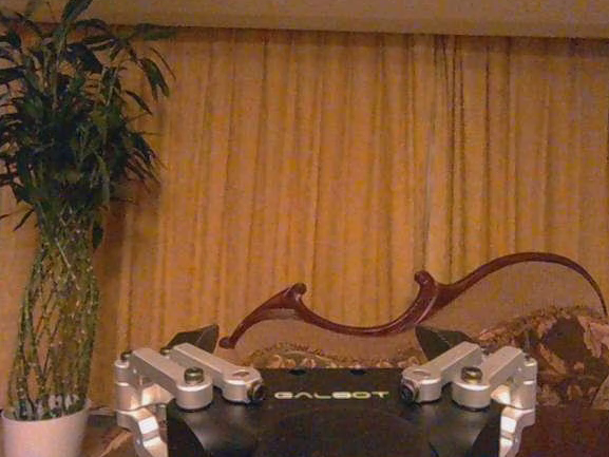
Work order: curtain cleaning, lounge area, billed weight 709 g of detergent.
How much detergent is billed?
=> The work order bills 709 g of detergent.
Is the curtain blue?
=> No, the curtain is a golden-orange colour.
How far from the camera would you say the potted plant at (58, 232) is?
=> 5.6 feet
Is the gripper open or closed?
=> It is open.
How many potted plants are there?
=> There is one potted plant.
